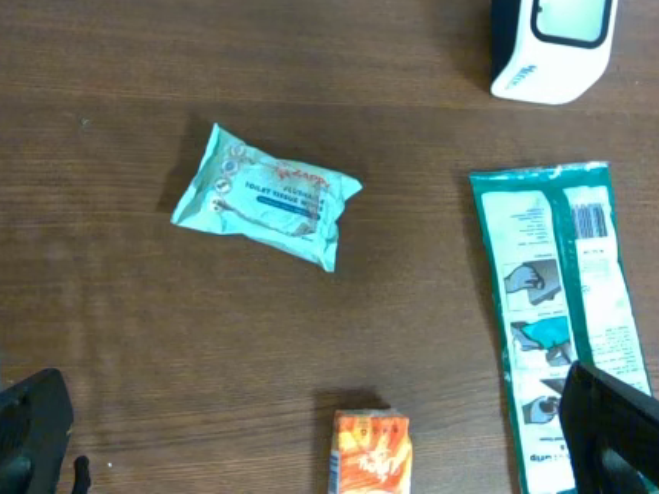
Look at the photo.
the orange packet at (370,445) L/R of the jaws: right
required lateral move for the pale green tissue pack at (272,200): left
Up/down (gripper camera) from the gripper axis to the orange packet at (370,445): down
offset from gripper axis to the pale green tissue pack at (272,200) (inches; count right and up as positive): (-1, -3)
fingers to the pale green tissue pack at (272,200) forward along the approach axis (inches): 10
